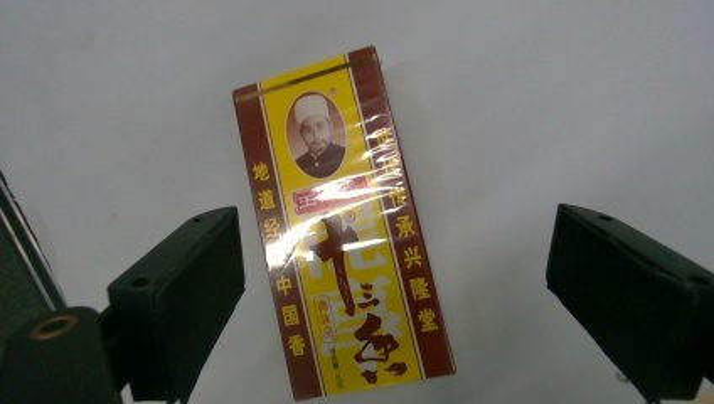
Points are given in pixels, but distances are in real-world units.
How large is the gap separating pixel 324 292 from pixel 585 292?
0.266 feet

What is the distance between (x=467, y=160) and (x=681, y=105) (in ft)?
0.26

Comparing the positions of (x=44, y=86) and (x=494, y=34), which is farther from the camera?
(x=44, y=86)

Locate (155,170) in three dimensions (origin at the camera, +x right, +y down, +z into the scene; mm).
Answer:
(-98, -15, 176)

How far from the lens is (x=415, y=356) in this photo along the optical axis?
12.5 cm

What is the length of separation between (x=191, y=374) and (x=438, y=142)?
0.12 m

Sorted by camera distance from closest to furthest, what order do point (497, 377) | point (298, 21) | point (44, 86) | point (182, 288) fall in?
1. point (182, 288)
2. point (497, 377)
3. point (298, 21)
4. point (44, 86)

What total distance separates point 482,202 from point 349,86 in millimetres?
69

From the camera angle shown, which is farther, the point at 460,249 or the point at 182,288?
the point at 460,249

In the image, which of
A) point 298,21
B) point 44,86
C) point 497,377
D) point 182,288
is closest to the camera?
point 182,288

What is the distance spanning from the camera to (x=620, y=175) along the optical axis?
138 mm

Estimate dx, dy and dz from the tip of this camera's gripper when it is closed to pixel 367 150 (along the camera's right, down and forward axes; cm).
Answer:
(-0.6, -2.6, 1.9)

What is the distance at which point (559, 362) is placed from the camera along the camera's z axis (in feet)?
0.45

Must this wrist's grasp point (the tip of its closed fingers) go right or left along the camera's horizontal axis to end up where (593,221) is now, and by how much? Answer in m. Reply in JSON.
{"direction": "right", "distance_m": 0.043}

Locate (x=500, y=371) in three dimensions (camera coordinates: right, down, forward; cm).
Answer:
(5.6, 6.6, 14.2)

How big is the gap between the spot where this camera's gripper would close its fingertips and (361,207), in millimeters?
20

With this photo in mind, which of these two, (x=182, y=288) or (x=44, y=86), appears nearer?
(x=182, y=288)

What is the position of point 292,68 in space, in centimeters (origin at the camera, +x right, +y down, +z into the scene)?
(-3.0, -6.1, 16.5)

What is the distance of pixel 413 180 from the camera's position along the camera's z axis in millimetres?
153

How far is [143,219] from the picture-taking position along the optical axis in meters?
0.17

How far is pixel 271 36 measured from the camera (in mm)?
169

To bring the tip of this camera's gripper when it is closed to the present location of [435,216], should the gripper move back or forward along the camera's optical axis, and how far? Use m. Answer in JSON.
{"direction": "forward", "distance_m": 0.036}

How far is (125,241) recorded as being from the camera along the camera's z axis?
0.18 m

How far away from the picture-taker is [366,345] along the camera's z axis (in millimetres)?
127

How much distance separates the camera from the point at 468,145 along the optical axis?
0.15m

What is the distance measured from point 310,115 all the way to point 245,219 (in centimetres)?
6.0

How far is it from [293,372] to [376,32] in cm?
14.2
